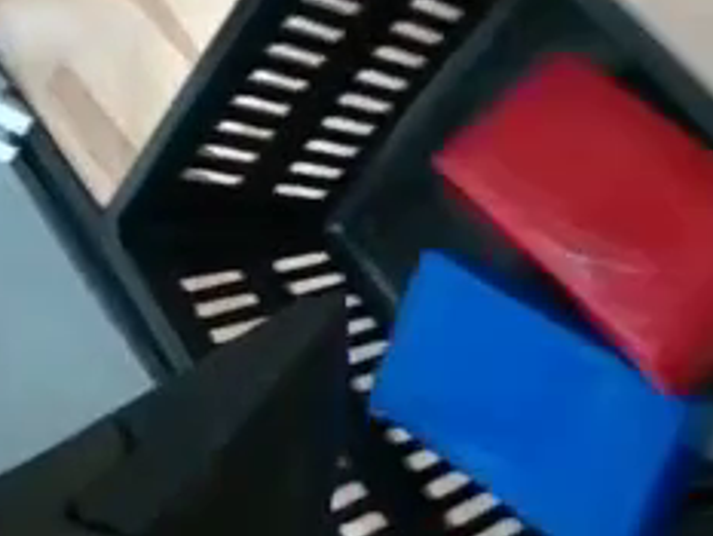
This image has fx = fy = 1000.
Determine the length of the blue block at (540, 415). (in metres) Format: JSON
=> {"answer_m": 0.062}
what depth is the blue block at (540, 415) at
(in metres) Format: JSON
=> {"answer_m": 0.182}
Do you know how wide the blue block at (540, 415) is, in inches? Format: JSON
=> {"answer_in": 1.4}
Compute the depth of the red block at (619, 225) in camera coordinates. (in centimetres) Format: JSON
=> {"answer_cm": 17.0}
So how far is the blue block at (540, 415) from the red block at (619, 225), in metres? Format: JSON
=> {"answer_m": 0.040}
